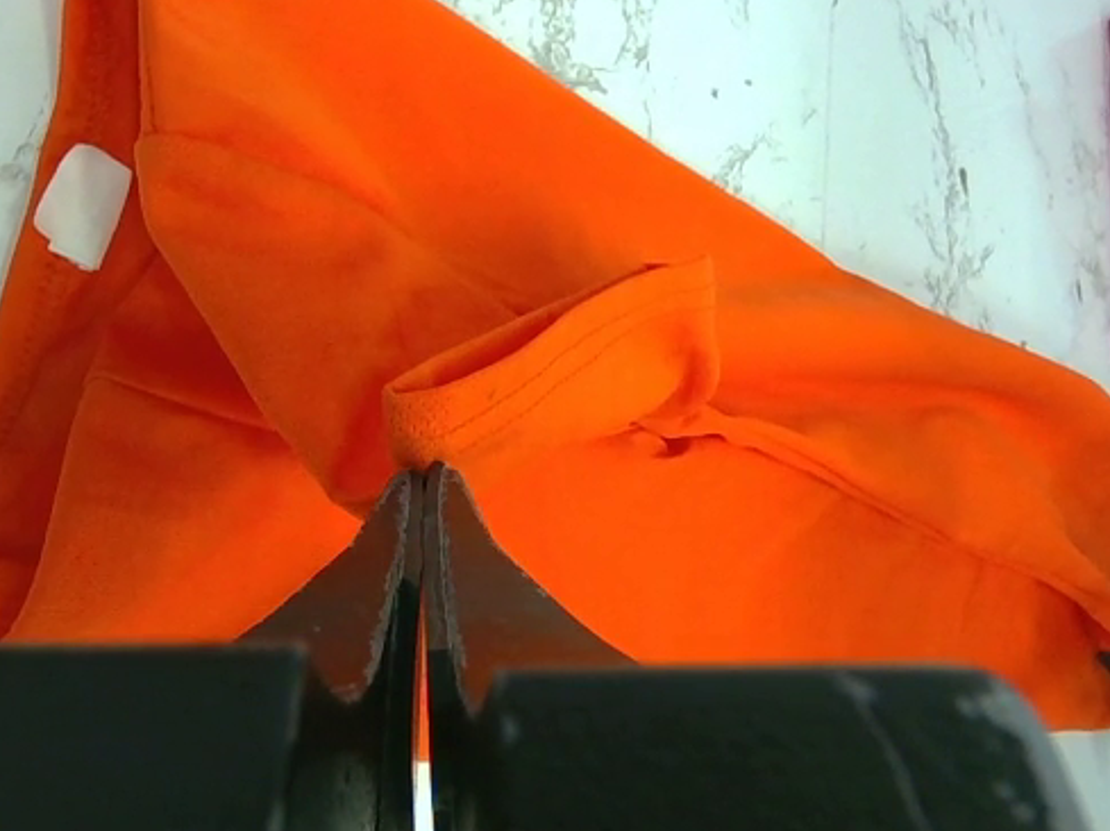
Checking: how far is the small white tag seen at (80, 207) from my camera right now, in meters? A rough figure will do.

0.21 meters

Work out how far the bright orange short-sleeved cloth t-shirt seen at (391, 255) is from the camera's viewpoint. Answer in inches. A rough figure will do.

9 inches

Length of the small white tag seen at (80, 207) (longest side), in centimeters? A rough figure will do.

3 centimeters

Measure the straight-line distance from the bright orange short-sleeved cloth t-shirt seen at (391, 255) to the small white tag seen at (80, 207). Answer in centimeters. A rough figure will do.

7 centimeters

